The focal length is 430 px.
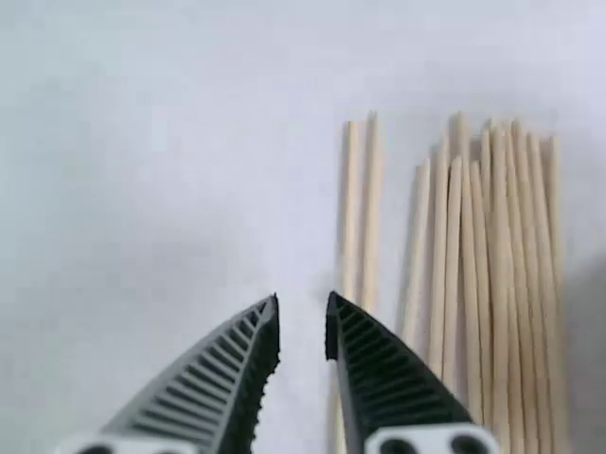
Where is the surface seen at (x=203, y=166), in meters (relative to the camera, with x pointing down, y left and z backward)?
(-0.034, 0.056, -0.238)

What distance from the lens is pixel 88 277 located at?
224mm

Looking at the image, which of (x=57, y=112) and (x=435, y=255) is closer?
(x=435, y=255)

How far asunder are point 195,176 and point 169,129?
3.6 cm

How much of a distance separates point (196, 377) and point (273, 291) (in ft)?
0.390

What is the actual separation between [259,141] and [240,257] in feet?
0.222

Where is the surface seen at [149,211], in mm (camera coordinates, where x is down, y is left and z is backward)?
(-9, 84, -233)

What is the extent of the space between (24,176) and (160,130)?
8.3 cm

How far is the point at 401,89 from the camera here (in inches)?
9.57

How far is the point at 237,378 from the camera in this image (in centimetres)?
9.4

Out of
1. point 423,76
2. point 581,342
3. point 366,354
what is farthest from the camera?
point 423,76

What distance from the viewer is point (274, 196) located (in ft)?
0.750

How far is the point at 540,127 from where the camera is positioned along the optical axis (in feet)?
0.750

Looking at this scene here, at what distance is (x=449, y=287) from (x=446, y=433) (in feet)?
0.451

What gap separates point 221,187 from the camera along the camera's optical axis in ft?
0.764

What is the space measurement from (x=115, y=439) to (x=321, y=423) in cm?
13.8

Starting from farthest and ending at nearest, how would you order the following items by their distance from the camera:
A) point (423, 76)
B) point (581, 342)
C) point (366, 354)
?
point (423, 76)
point (581, 342)
point (366, 354)

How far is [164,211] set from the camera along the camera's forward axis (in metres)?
0.232

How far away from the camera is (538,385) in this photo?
0.188m

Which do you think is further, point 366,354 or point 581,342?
point 581,342

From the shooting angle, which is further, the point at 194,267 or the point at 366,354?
the point at 194,267

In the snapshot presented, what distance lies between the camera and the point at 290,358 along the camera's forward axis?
0.203 meters

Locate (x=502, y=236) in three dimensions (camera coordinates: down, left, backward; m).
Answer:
(0.004, -0.096, -0.209)
